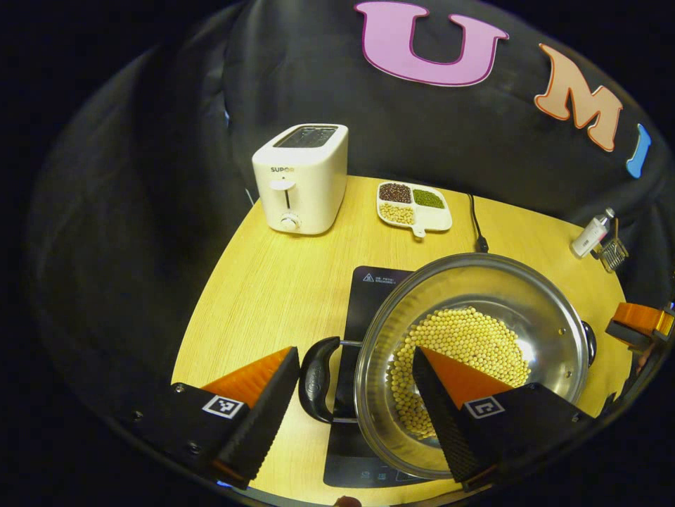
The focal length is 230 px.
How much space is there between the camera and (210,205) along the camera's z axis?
0.572 m

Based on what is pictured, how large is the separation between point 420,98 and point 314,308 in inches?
19.20

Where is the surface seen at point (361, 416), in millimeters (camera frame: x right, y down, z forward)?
(13, 125, 113)

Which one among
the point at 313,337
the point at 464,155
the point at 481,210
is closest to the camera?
the point at 313,337

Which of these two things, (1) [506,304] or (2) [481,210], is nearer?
(1) [506,304]

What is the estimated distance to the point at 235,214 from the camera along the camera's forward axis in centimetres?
67.0

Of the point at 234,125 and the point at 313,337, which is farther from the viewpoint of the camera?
the point at 234,125

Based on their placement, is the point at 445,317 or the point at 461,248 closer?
the point at 445,317

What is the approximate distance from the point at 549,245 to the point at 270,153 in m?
0.674

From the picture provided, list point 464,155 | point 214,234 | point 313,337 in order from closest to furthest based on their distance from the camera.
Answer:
point 313,337 → point 464,155 → point 214,234

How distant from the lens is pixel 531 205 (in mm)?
457

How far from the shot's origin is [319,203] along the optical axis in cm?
34.7

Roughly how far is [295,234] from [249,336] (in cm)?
21.9

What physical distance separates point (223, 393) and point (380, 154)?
536 mm

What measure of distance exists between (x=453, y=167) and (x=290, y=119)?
0.403m

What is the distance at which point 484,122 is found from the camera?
323mm

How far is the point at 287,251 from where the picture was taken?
1.240 ft

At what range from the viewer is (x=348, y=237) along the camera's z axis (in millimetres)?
400

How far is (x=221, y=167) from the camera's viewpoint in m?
0.530

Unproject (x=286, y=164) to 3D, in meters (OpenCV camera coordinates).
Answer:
(-0.074, -0.142, 0.290)

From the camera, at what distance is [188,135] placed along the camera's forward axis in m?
0.386

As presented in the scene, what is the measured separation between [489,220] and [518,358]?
38.8 centimetres

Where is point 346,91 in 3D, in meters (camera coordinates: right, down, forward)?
(0.008, -0.384, 0.353)
